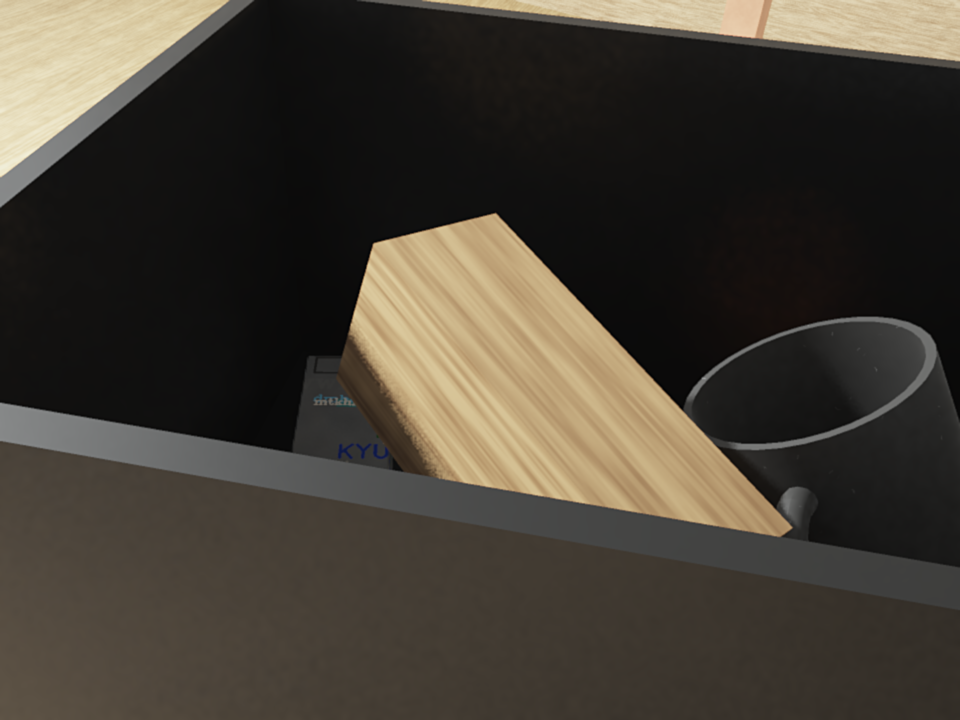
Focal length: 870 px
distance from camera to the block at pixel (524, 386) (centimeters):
25.1
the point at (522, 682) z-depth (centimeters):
20.0
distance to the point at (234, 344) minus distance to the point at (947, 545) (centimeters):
16.3
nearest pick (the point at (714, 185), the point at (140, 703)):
point at (140, 703)
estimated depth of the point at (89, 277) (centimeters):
29.7
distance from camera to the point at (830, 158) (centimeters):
40.7
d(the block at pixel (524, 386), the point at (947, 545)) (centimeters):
14.3
